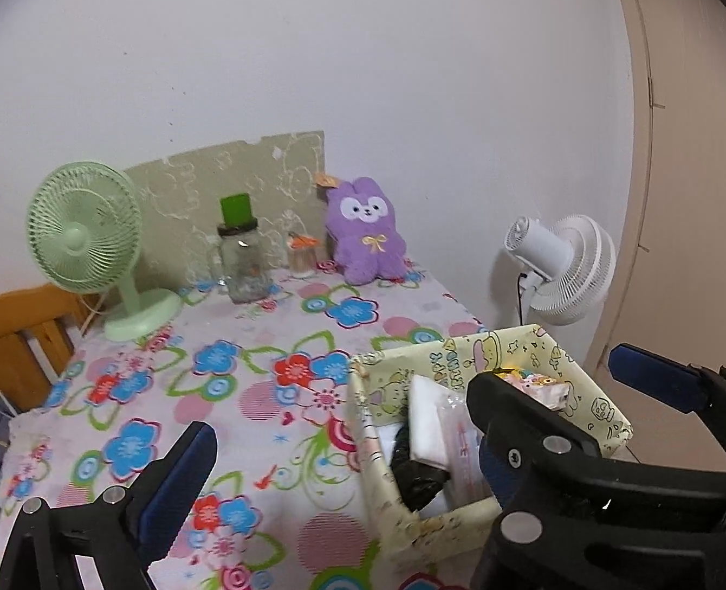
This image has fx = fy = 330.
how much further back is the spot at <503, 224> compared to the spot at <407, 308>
295 millimetres

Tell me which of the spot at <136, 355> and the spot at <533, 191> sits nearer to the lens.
The spot at <136, 355>

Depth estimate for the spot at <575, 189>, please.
839 millimetres

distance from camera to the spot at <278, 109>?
564 millimetres

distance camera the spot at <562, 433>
67 millimetres

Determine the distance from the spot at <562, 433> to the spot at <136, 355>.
555 millimetres

